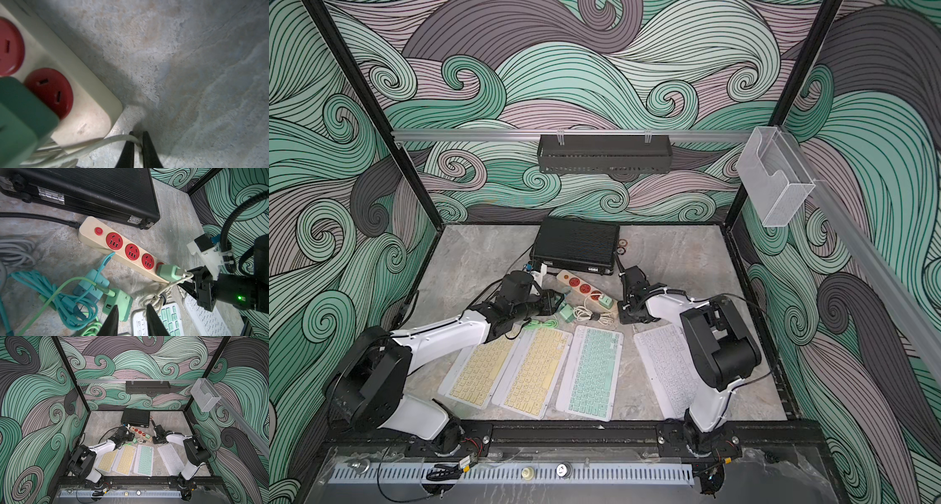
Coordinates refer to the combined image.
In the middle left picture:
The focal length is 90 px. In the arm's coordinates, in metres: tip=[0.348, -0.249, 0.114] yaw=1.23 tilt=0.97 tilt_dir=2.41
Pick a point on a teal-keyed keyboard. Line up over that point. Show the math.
Teal-keyed keyboard: pixel (168, 315)
Going straight down, the gripper lands at: (110, 303)
Offset right in the image ≈ 0.161 m
Offset up in the image ≈ -0.032 m
Image right, in the arm's axes = (cos(yaw), sin(yaw)) = (cos(1.23), sin(1.23)) = (0.334, 0.942)
Image up, in the arm's axes = (-sin(yaw), cos(yaw)) = (-0.942, 0.334)
Move = offset right × image right + offset up × image up = 0.161 × (0.334, 0.942) + (-0.032) × (-0.942, 0.334) = (0.084, 0.141) m
Goal = tip + move = (0.348, -0.249) + (0.084, 0.141) = (0.432, -0.108) m
Length of the move = √(0.084² + 0.141²) = 0.164 m
Lined up before the move (within 0.02 m)? 0.164 ≥ 0.02, so no
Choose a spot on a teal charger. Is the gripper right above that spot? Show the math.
Teal charger: pixel (96, 293)
Going straight down, the gripper lands at: (110, 303)
Offset right in the image ≈ -0.024 m
Offset up in the image ≈ 0.014 m
Image right, in the arm's axes = (cos(yaw), sin(yaw)) = (cos(1.23), sin(1.23)) = (0.334, 0.942)
Image up, in the arm's axes = (-sin(yaw), cos(yaw)) = (-0.942, 0.334)
Move = offset right × image right + offset up × image up = -0.024 × (0.334, 0.942) + 0.014 × (-0.942, 0.334) = (-0.021, -0.018) m
Goal = tip + move = (0.348, -0.249) + (-0.021, -0.018) = (0.327, -0.267) m
Length of the move = √((-0.021)² + (-0.018)²) = 0.028 m
Lined up (within 0.02 m)? 0.028 ≥ 0.02, so no
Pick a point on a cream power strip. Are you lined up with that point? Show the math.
Cream power strip: pixel (116, 249)
Going straight down, the gripper lands at: (110, 303)
Offset right in the image ≈ 0.004 m
Offset up in the image ≈ 0.091 m
Image right, in the arm's axes = (cos(yaw), sin(yaw)) = (cos(1.23), sin(1.23)) = (0.334, 0.942)
Image up, in the arm's axes = (-sin(yaw), cos(yaw)) = (-0.942, 0.334)
Move = offset right × image right + offset up × image up = 0.004 × (0.334, 0.942) + 0.091 × (-0.942, 0.334) = (-0.084, 0.034) m
Goal = tip + move = (0.348, -0.249) + (-0.084, 0.034) = (0.264, -0.215) m
Length of the move = √((-0.084)² + 0.034²) = 0.091 m
Lined up (within 0.02 m)? 0.091 ≥ 0.02, so no
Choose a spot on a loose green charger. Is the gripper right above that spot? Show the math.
Loose green charger: pixel (120, 303)
Going straight down, the gripper lands at: (110, 303)
Offset right in the image ≈ 0.015 m
Offset up in the image ≈ 0.000 m
Image right, in the arm's axes = (cos(yaw), sin(yaw)) = (cos(1.23), sin(1.23)) = (0.334, 0.942)
Image up, in the arm's axes = (-sin(yaw), cos(yaw)) = (-0.942, 0.334)
Move = offset right × image right + offset up × image up = 0.015 × (0.334, 0.942) + 0.000 × (-0.942, 0.334) = (0.005, 0.014) m
Goal = tip + move = (0.348, -0.249) + (0.005, 0.014) = (0.353, -0.235) m
Length of the move = √(0.005² + 0.014²) = 0.015 m
Lined up (within 0.02 m)? 0.015 < 0.02, so yes
